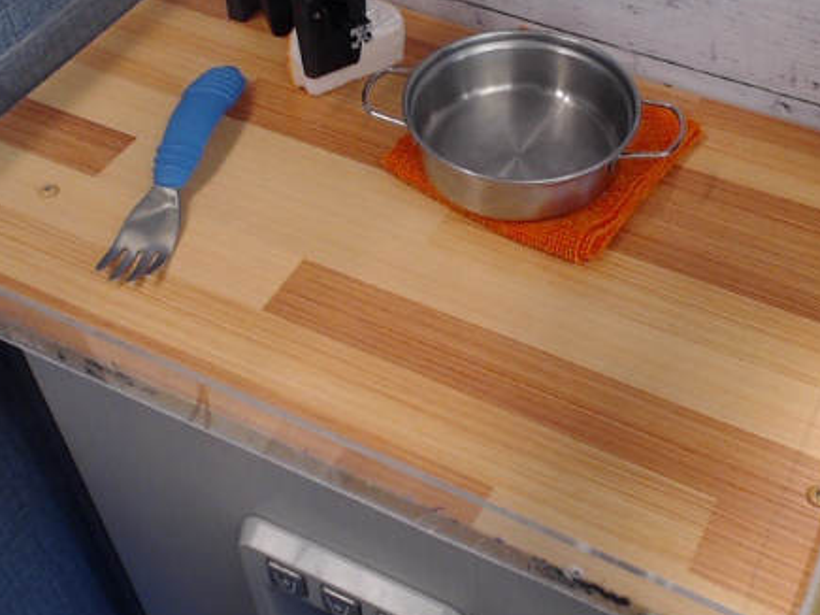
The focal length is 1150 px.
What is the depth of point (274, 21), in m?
0.541
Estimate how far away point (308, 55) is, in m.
0.509
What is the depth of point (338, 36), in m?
0.513
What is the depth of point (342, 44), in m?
0.517
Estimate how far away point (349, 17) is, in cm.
47.6
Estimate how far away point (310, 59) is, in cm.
50.9
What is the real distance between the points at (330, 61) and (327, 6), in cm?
4.1
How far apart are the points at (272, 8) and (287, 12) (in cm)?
0.9
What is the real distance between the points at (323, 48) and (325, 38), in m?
0.005
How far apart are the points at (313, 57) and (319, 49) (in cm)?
0.7
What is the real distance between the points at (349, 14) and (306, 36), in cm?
3.3
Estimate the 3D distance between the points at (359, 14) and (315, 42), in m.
0.031
